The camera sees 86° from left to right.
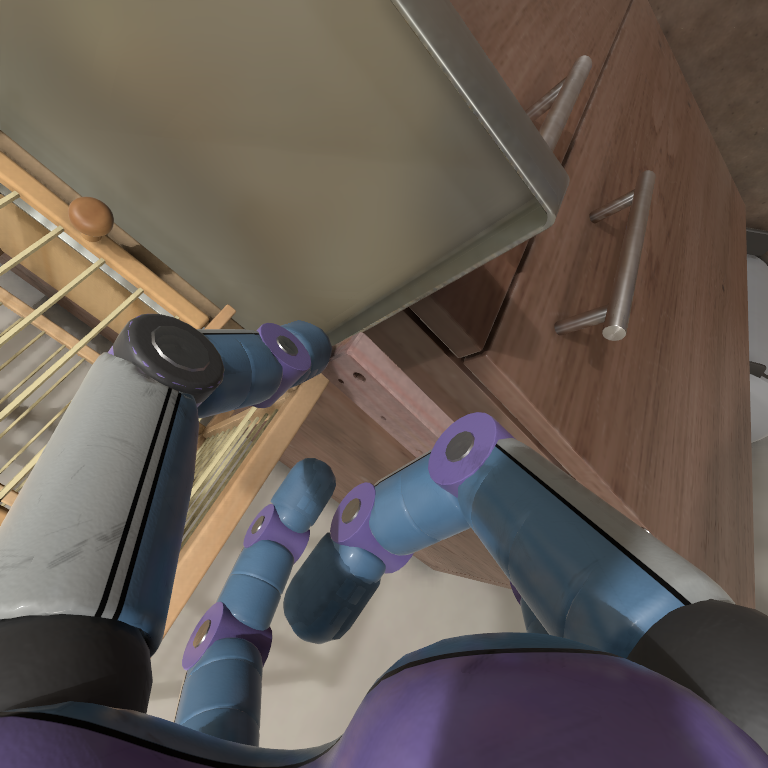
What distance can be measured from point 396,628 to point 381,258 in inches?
24.54

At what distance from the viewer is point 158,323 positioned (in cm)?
8.9

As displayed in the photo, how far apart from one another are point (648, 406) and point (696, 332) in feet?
0.56

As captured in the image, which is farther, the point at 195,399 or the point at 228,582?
the point at 228,582

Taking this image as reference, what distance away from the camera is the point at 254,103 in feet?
0.49

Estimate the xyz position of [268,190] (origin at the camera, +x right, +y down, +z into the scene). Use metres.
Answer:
(-0.050, -0.084, 0.178)

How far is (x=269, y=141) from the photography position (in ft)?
0.52

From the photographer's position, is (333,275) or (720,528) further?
(720,528)

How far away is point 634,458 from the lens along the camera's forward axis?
0.963ft

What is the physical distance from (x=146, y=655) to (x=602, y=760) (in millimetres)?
54

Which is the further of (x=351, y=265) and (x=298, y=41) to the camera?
(x=351, y=265)

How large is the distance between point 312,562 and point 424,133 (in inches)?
5.33

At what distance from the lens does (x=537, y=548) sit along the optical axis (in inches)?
2.62

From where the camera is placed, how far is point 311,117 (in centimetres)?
14.3

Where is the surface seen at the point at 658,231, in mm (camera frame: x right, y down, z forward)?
(280, -155, 418)

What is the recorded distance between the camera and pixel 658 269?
15.63 inches

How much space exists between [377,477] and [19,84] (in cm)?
38.5

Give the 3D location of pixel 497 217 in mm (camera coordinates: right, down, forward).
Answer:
(39, -57, 142)

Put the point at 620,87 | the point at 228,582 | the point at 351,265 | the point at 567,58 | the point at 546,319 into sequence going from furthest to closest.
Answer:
the point at 620,87 > the point at 567,58 > the point at 546,319 > the point at 351,265 > the point at 228,582

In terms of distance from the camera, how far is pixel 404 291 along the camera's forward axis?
180mm

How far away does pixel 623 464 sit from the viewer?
0.28 meters

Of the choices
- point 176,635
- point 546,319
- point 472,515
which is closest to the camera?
point 472,515

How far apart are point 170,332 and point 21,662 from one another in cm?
6.2
